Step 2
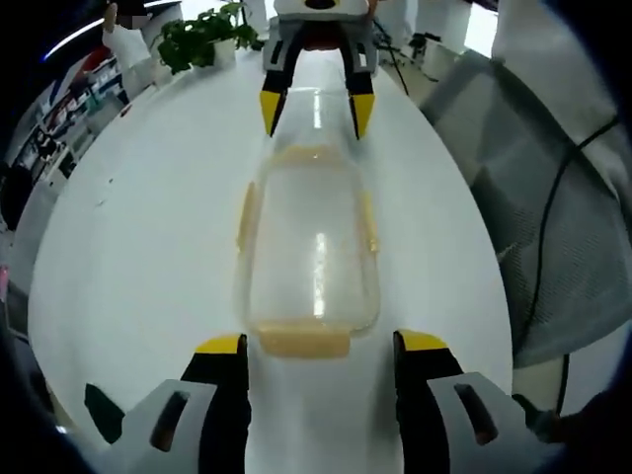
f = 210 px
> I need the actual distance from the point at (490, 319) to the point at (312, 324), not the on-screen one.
about 16.7 cm
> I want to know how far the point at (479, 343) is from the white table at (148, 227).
about 36.8 cm
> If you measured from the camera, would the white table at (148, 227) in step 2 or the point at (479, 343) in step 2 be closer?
the point at (479, 343) in step 2
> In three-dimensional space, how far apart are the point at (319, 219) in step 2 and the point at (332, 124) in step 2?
about 16.3 cm
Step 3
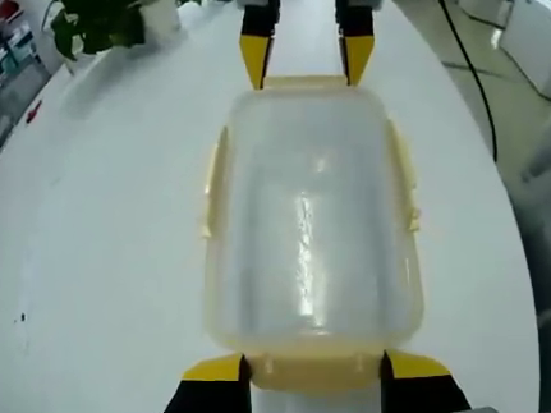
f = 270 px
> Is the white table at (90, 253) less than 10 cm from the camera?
nope
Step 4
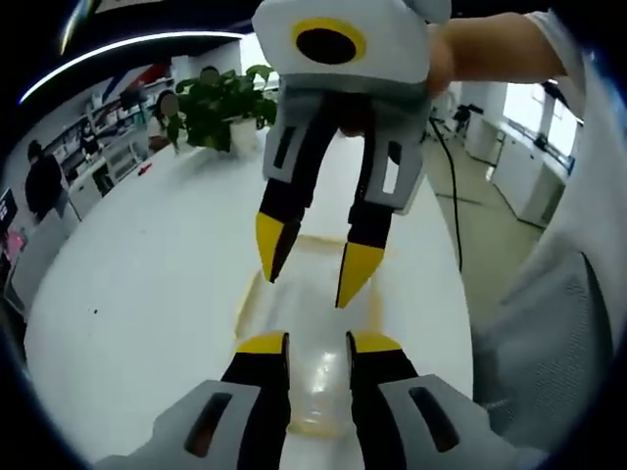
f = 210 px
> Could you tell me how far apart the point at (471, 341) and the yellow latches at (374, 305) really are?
about 14.9 cm
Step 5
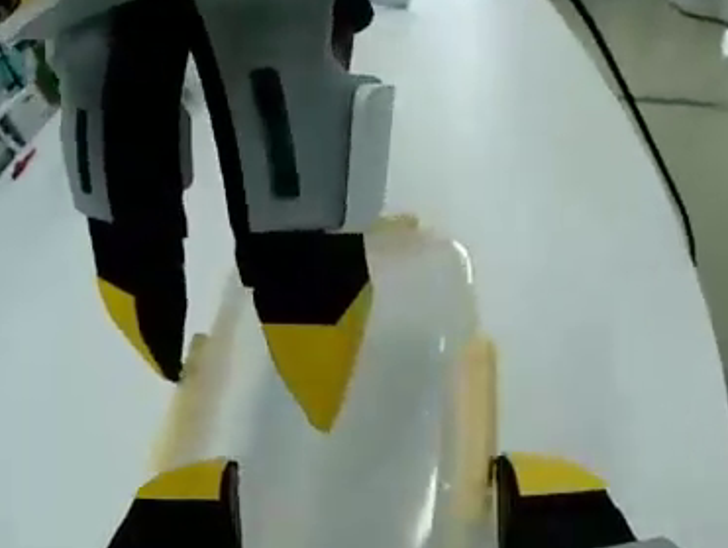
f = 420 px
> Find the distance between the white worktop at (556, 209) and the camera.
about 25.6 cm
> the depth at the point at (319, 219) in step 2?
about 18.7 cm
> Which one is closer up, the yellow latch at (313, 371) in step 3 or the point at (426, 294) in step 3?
the yellow latch at (313, 371) in step 3
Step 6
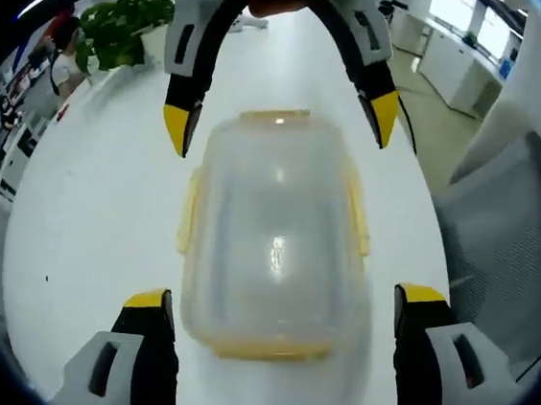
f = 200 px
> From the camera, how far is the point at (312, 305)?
about 16.1 cm
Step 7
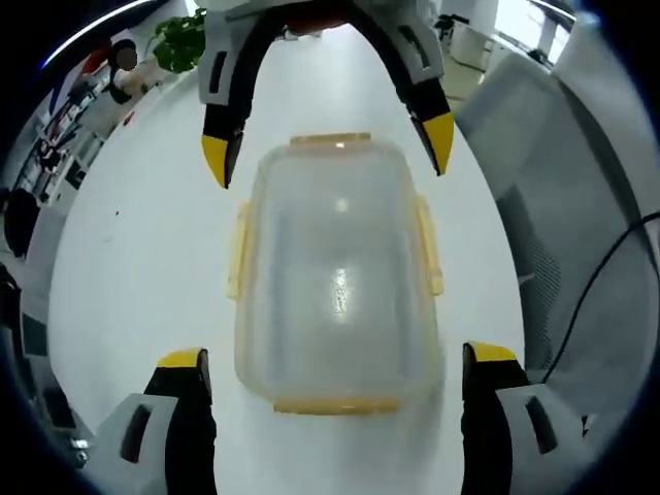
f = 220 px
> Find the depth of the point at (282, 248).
about 20.0 cm
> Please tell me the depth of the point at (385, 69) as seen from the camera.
about 34.5 cm
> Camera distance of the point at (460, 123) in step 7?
about 27.1 cm
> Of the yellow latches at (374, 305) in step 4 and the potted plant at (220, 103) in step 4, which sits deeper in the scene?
the potted plant
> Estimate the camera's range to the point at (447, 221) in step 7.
about 20.1 cm
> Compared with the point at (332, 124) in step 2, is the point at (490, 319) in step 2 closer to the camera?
yep
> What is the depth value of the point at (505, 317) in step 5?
about 22.1 cm
